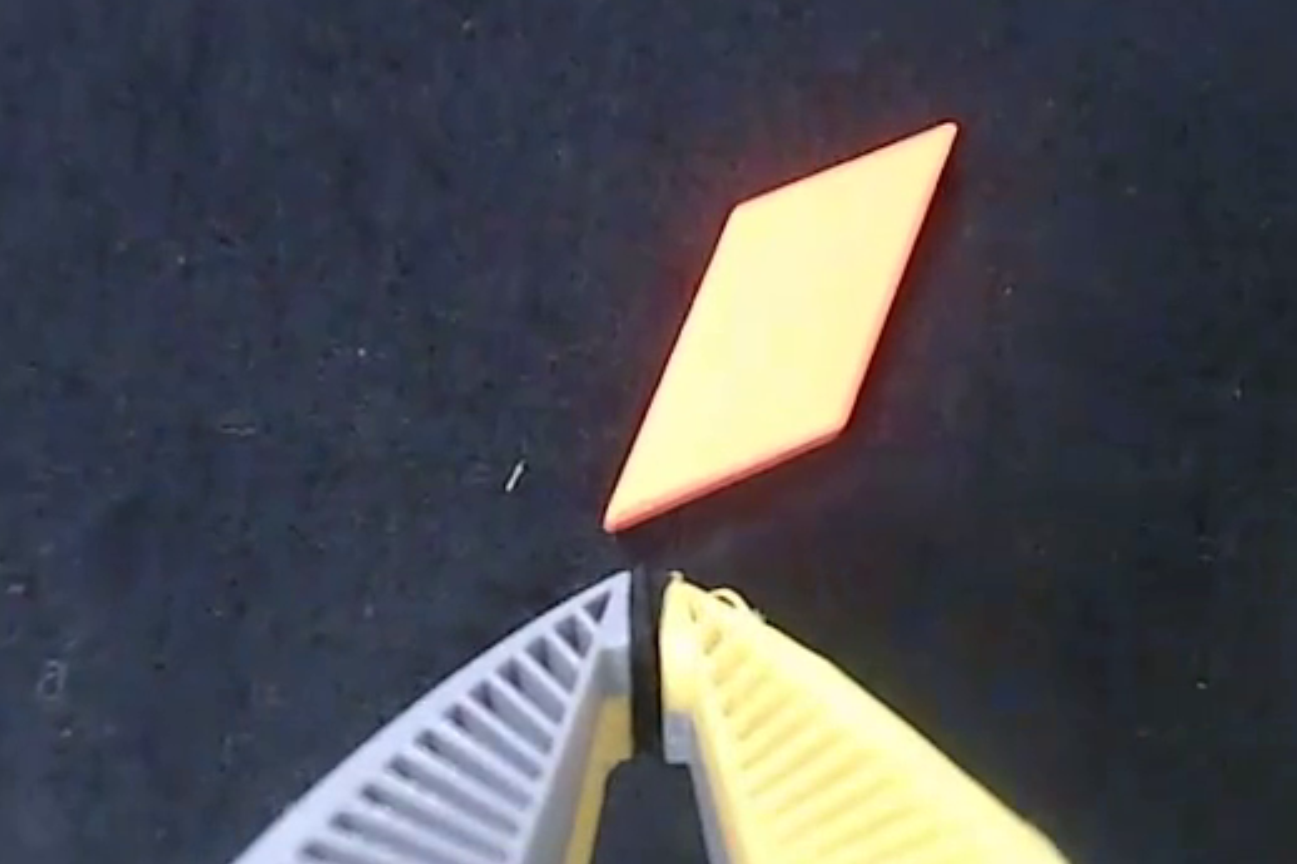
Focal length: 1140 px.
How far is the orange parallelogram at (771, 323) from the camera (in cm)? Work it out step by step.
True size ≈ 2.7 cm
Edge pixels: (697, 292), (871, 365)
Apparent size = sqrt((871 - 697)^2 + (365 - 292)^2) = 189 px
Distance = focal length * true size / apparent size = 1140 * 2.7 / 189 = 16.3 cm
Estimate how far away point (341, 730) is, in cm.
15.1
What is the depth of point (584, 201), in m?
0.168
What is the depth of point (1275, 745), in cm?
15.5
